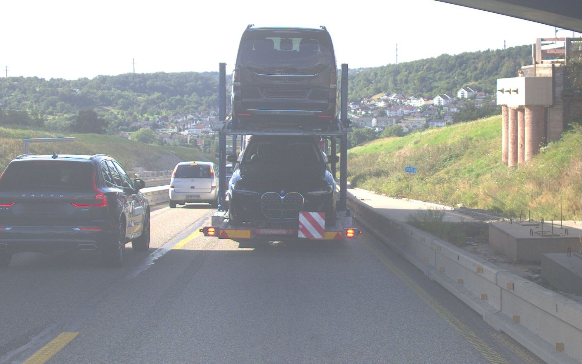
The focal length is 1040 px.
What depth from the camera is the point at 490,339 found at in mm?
9028

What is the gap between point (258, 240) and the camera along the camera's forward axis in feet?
55.0

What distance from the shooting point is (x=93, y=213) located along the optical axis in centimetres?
1358

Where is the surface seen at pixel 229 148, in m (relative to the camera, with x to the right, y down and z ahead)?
(-1.17, -0.58, 20.34)

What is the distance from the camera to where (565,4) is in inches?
757

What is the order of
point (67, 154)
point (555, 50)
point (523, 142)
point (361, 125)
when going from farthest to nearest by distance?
point (523, 142) → point (555, 50) → point (361, 125) → point (67, 154)

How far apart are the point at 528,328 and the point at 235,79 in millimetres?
12562

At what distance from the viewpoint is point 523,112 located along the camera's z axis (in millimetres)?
48529

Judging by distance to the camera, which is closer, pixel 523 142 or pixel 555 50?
pixel 555 50

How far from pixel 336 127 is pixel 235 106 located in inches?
134

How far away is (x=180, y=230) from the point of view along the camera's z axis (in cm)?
2288

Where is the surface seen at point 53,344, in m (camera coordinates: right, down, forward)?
(-1.99, 1.38, 8.74)

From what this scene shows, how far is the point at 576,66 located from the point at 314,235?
3110 centimetres

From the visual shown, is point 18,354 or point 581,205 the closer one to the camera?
point 18,354

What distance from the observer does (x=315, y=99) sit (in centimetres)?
1736

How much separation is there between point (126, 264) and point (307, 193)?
325 cm

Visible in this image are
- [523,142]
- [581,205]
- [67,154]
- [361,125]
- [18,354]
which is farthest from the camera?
[523,142]

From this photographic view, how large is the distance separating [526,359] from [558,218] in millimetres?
17493

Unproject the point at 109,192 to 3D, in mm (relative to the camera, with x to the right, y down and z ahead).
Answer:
(-2395, 188, 13848)

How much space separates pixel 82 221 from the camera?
44.5 feet

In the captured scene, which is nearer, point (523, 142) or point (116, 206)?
point (116, 206)

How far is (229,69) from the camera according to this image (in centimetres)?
2017

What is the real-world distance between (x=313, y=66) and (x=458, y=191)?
26.5m
